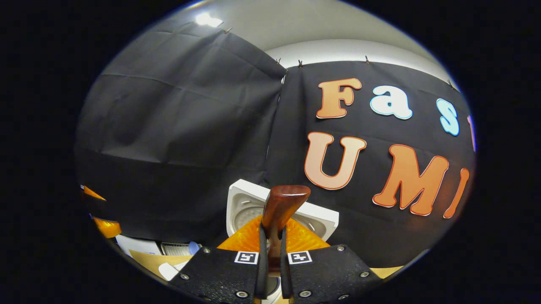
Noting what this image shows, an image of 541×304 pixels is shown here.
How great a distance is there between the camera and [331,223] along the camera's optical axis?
174 millimetres

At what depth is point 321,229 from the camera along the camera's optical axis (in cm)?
18.5

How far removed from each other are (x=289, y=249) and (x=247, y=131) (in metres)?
0.843

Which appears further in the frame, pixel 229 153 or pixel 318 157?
pixel 229 153

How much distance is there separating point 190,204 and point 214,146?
0.423m

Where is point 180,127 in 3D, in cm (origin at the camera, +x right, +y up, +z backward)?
(-44.8, 15.4, -54.0)

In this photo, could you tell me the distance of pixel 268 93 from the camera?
85.3 cm

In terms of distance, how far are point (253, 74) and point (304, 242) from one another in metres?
1.015

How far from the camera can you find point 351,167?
51.6cm

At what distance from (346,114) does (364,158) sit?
0.250 meters

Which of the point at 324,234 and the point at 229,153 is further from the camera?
the point at 229,153

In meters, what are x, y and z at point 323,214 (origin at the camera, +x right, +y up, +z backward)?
(0.086, -0.112, -0.194)

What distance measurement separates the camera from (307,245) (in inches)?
3.03

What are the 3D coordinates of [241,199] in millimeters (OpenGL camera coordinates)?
(-57, -94, -233)

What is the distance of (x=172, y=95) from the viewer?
458mm

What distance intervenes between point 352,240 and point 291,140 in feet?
2.275

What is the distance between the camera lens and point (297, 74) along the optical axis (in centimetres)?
79.5

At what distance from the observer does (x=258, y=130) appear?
2.838 ft

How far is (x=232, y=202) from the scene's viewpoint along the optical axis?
231mm

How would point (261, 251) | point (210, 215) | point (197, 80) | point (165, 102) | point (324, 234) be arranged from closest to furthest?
point (261, 251)
point (324, 234)
point (165, 102)
point (197, 80)
point (210, 215)

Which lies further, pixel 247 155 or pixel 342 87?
pixel 247 155

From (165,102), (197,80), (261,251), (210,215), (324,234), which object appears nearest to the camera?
(261,251)

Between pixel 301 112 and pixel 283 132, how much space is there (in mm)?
177
